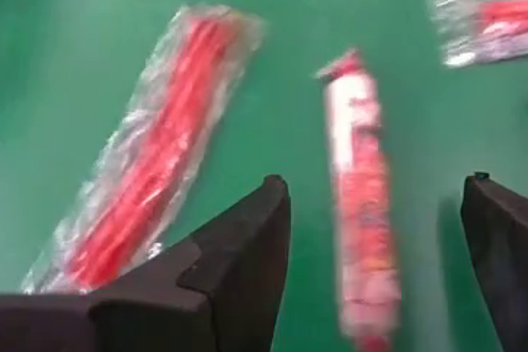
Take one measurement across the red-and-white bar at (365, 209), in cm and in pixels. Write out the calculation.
Actual span ≈ 1.3 cm
Edge pixels: (334, 212), (389, 207)
Span in pixels = √((389 - 334)² + (212 - 207)²) = 55 px
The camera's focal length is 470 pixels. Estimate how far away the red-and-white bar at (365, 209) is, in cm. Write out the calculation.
Depth = focal length · actual span / span in pixels = 470 · 1.3 / 55 = 11.1 cm
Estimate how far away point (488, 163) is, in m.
0.124
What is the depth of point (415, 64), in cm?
13.7
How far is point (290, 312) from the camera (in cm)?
11.4
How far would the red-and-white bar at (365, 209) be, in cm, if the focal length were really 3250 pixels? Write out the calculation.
Depth = focal length · actual span / span in pixels = 3250 · 1.3 / 55 = 76.8 cm
